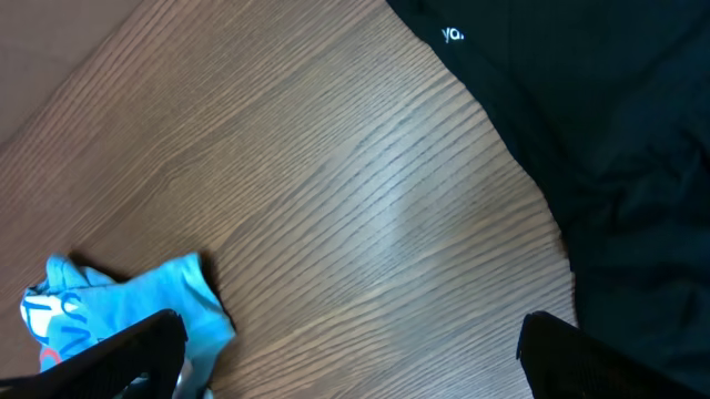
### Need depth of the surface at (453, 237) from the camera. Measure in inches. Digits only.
12.4

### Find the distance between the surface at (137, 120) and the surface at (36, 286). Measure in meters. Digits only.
0.251

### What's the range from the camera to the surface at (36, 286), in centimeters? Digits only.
43.6

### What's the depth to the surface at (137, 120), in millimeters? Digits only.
388

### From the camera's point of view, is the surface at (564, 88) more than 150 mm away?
Yes.

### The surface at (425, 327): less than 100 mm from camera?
No.

